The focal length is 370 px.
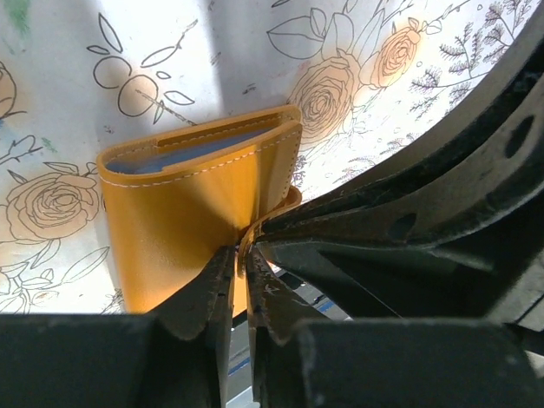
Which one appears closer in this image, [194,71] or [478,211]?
[478,211]

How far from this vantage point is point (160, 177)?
0.103m

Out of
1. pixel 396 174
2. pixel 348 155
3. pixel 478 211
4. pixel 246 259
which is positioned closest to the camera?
pixel 478 211

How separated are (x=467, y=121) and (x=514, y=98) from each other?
0.012 meters

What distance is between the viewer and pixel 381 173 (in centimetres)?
11.9

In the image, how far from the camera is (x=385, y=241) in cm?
9.3

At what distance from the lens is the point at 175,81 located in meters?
0.108

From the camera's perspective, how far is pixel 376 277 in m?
0.117

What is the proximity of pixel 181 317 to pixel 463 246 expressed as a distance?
0.060 m

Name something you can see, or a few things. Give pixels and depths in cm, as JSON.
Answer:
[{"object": "wallet", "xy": [178, 220], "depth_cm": 11.7}]

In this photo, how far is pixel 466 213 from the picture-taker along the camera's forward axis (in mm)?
70

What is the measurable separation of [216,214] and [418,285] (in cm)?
6.6

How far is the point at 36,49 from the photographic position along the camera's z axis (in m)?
0.082

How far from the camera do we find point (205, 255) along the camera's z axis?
136 mm

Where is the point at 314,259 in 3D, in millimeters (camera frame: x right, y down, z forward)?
(14, 19, 128)

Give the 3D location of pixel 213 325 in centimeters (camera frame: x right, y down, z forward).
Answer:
(-1.3, 2.7, 8.2)

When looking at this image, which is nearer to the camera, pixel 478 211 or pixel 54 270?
pixel 478 211

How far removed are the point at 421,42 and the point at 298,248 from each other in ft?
0.366
